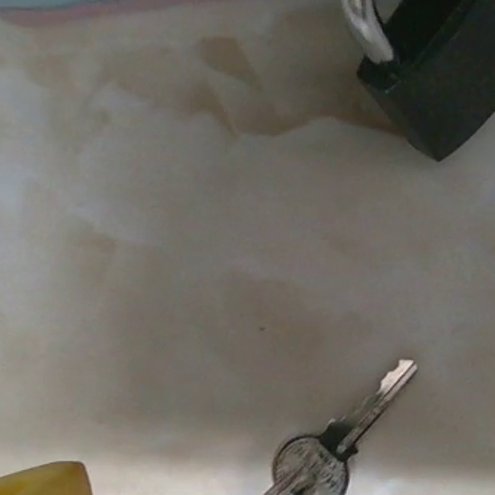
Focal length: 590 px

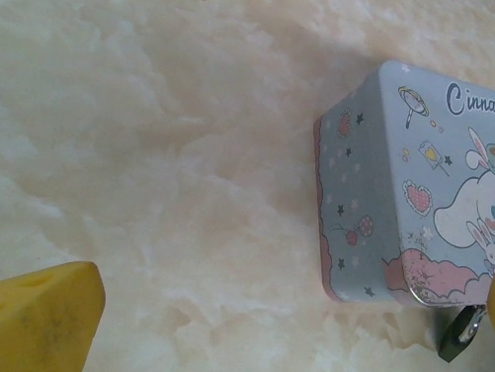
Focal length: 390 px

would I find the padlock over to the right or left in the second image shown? right
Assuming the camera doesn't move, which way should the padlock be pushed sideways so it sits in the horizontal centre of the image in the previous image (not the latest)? left
